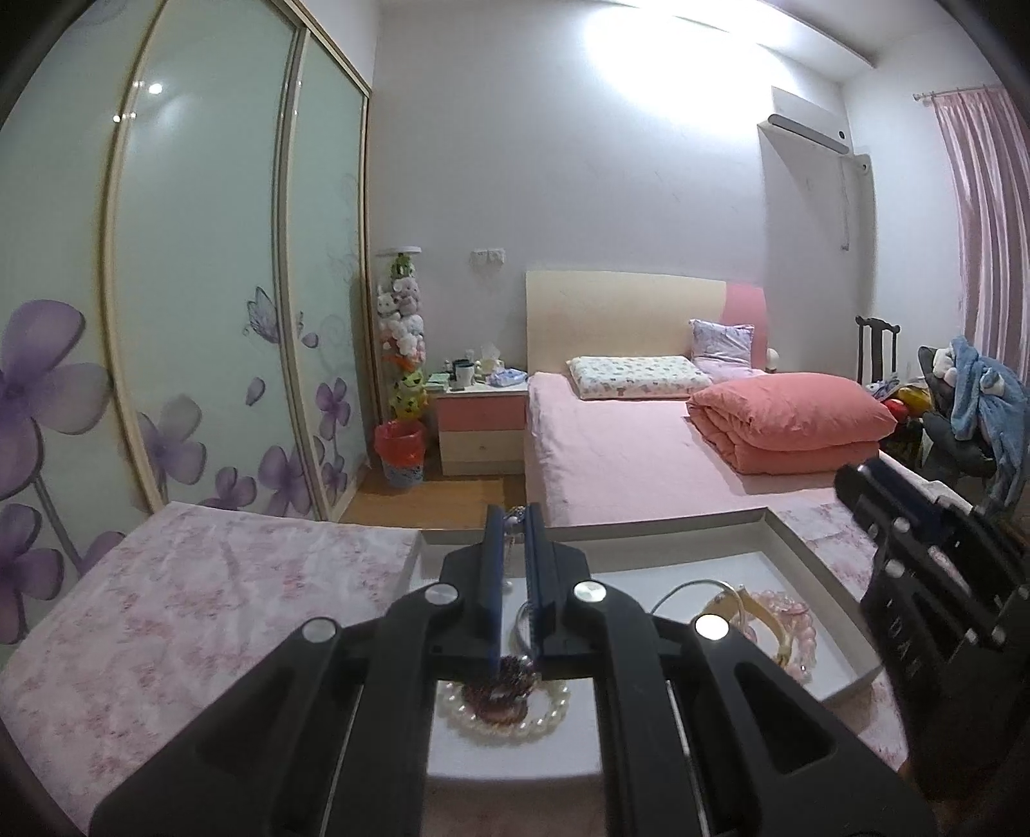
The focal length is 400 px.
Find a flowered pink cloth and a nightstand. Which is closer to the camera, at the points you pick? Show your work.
Flowered pink cloth: at (201, 591), depth ~ 24.6 cm
Nightstand: at (481, 422), depth ~ 189.6 cm
Comparison: 24.6 < 189.6
Closer to the camera: flowered pink cloth
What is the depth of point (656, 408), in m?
1.580
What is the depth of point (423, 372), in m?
2.111
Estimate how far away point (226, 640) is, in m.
0.204
